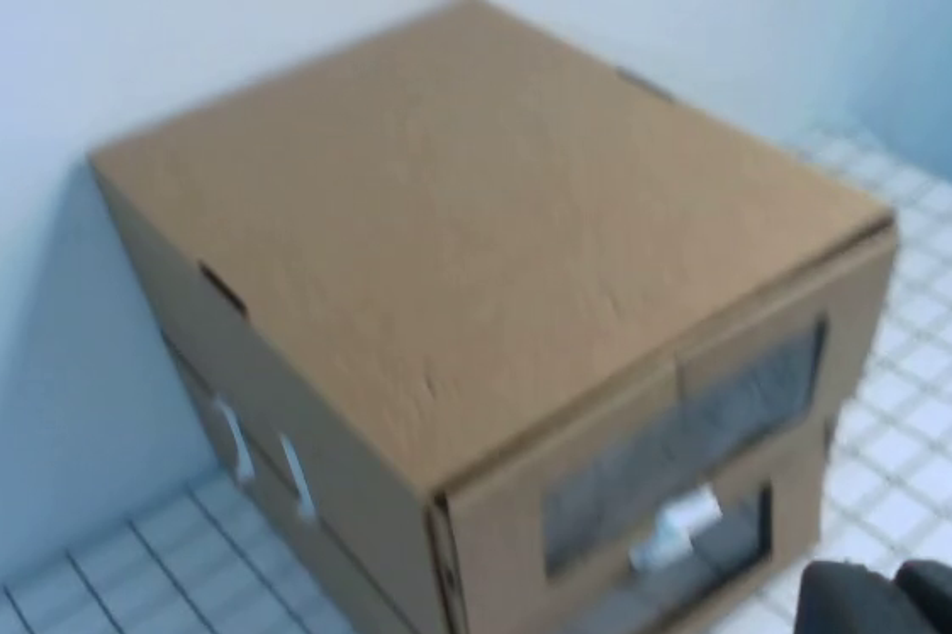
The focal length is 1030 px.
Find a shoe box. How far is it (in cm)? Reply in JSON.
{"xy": [489, 273], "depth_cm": 49.1}
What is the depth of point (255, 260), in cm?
52.0
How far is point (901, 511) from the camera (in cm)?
70.9
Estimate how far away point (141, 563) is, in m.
0.761
